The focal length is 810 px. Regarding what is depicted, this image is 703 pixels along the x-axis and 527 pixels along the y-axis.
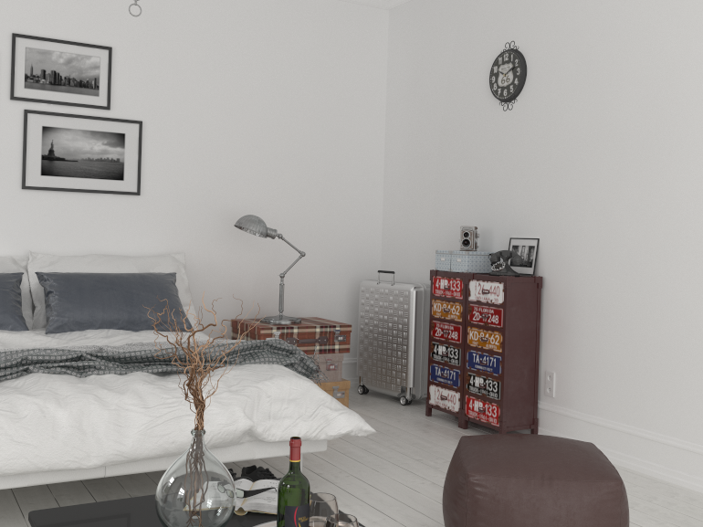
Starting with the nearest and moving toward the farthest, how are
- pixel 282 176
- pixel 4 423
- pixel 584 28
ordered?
pixel 4 423 < pixel 584 28 < pixel 282 176

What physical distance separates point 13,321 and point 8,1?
6.54 ft

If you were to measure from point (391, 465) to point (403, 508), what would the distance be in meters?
0.64

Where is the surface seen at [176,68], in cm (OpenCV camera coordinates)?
(-117, -130, 541)

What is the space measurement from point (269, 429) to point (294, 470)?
1243 millimetres

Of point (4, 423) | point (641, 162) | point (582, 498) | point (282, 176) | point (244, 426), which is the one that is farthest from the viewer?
point (282, 176)

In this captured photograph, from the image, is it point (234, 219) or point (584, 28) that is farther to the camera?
point (234, 219)

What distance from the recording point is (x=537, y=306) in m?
4.65

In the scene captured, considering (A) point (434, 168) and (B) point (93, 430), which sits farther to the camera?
(A) point (434, 168)

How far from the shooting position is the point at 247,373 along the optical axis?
3.48 meters

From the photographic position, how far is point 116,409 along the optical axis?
3.03 metres

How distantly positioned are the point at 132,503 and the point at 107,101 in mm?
3391

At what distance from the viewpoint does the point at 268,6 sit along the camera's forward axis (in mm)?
5707

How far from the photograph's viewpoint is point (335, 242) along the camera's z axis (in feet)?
19.9

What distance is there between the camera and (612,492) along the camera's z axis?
2626 mm

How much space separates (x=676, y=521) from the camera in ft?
10.9

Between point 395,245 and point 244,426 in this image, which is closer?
point 244,426

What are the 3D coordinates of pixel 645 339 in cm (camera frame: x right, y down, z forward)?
(147, 38, 404)

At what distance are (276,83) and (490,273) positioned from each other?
2.17 m

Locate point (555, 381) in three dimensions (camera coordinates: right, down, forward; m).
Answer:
(1.16, 0.67, 4.59)

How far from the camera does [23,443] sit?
2.82m

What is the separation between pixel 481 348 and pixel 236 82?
2.48 m

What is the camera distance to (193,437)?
216 cm
